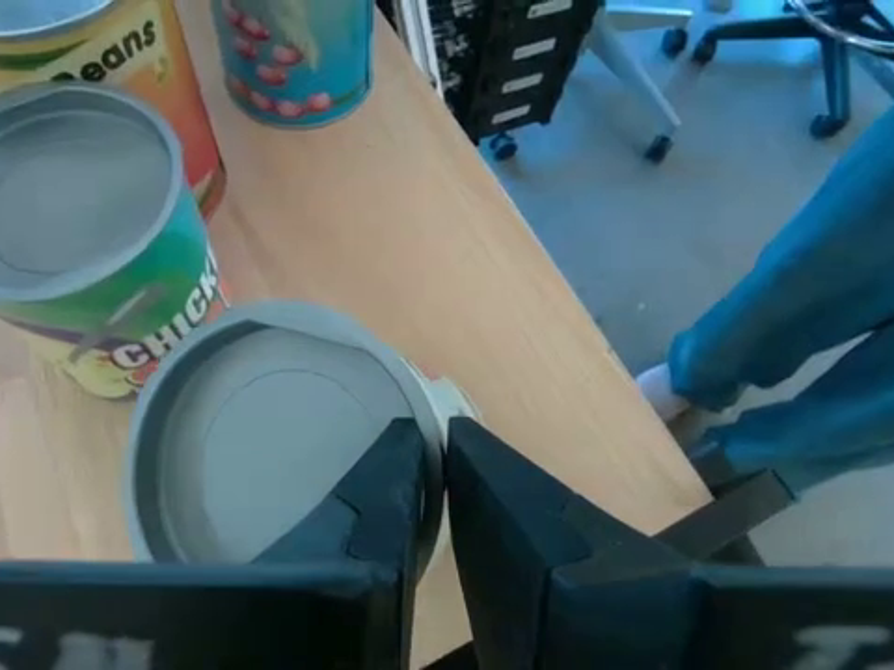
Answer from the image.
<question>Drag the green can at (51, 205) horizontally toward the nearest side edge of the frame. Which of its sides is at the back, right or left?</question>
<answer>Right</answer>
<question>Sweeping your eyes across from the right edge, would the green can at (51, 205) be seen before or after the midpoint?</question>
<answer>After</answer>
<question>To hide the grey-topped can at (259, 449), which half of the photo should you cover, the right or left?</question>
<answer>Left</answer>
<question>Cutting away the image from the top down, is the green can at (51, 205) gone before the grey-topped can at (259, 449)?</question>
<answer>Yes</answer>
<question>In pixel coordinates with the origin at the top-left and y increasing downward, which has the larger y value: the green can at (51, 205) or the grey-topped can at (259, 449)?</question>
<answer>The grey-topped can</answer>
